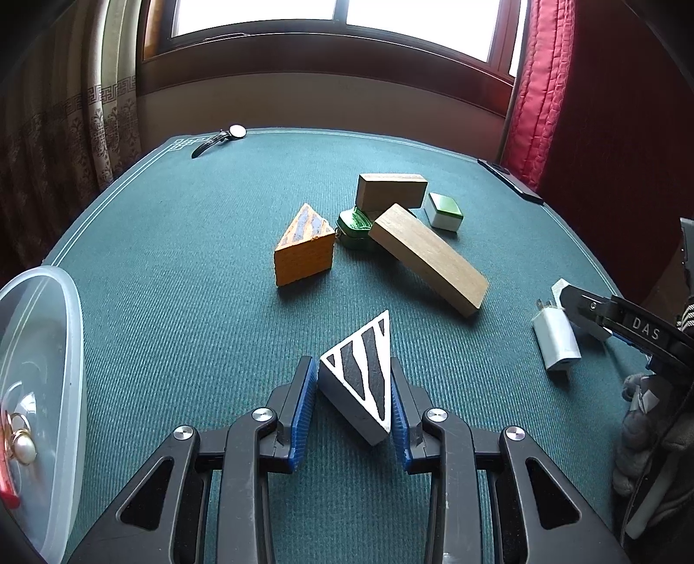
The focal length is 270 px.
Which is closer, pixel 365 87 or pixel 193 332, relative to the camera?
pixel 193 332

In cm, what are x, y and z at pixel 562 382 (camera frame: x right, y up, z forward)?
(15.9, -6.6, 14.1)

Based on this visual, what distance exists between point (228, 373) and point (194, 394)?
22mm

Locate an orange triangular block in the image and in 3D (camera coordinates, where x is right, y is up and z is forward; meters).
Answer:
(304, 251), at (-0.025, 0.025, 0.156)

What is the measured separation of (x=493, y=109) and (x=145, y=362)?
88.8cm

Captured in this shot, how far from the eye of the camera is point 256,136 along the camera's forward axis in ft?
1.268

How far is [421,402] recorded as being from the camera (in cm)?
8.5

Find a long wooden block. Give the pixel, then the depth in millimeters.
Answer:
[429, 260], 167 millimeters

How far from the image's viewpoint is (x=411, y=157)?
392 millimetres

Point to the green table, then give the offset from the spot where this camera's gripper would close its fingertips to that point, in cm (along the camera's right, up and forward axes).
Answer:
[173,304], offset (-11.0, 2.8, 1.4)

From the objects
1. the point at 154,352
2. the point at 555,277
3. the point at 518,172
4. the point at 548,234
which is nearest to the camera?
the point at 154,352

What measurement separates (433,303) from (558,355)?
10.0cm

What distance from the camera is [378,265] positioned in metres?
0.192

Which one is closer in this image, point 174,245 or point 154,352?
point 154,352

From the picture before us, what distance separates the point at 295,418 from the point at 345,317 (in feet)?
0.275

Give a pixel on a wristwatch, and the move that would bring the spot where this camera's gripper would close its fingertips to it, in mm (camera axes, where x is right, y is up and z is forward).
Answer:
(221, 138), offset (-200, 282, 209)

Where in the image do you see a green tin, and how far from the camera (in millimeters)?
(353,227), 186 millimeters

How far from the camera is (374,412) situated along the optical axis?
0.298ft

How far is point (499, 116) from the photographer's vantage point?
0.555m

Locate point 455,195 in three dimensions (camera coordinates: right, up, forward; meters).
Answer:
(0.142, 0.129, 0.311)

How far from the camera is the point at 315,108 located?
0.549 metres

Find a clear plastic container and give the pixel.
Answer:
(39, 391)

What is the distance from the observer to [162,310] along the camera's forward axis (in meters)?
0.139
